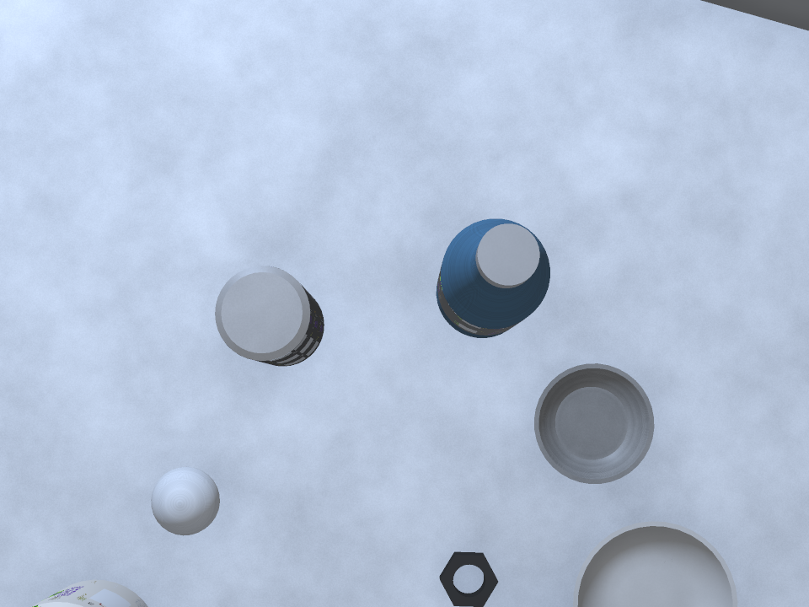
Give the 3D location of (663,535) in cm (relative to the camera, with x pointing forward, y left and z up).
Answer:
(85.5, -16.4, -14.7)

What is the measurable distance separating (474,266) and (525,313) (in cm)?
6.5

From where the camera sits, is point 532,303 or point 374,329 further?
point 374,329

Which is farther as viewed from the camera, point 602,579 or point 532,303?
point 602,579

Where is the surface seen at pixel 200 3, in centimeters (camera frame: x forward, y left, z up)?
(89.4, 13.5, 19.9)

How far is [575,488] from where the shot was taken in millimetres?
871

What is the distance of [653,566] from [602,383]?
121mm

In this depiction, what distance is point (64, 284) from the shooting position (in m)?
0.88

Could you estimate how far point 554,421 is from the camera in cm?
87.0

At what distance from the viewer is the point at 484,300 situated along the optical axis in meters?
0.71

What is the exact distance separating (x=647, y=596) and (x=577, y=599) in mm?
52

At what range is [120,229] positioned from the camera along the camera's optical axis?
0.88 meters

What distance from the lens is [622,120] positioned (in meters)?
0.89

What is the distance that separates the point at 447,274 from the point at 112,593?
29.6cm

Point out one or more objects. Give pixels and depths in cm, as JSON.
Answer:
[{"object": "can", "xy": [269, 317], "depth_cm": 74.5}, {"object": "bottle", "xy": [492, 277], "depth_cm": 64.9}]

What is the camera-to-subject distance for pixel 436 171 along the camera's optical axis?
0.89 metres

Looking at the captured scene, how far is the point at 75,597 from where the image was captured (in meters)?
0.79
